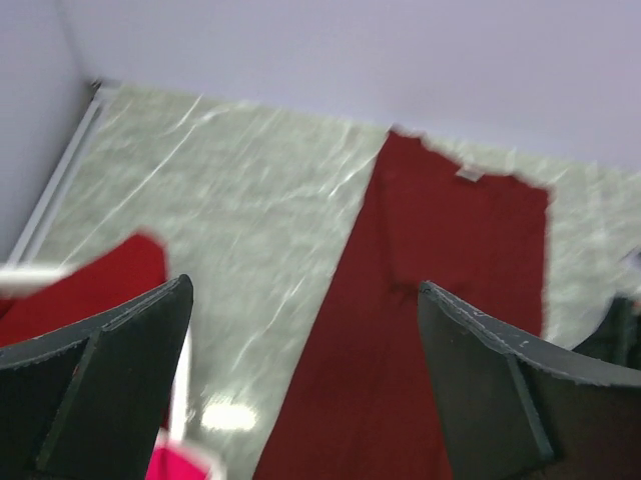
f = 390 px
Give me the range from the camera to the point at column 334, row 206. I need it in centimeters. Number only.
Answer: 52.6
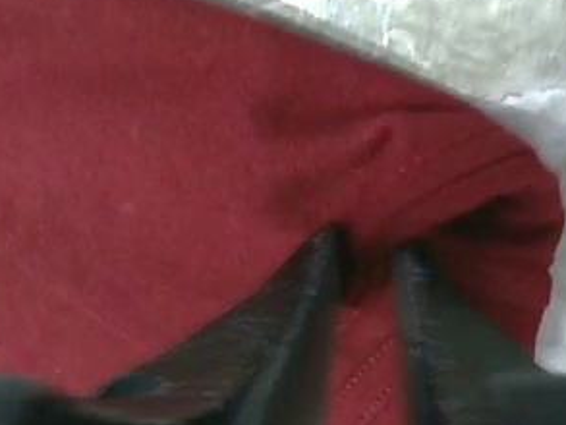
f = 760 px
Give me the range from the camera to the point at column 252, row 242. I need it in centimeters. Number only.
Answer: 16.3
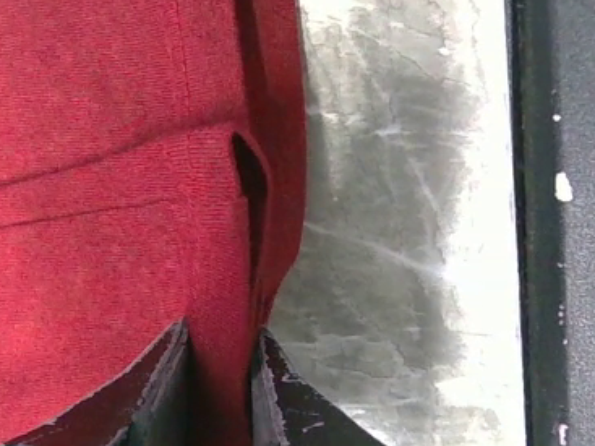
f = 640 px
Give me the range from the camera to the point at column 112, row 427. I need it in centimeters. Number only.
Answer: 8.2
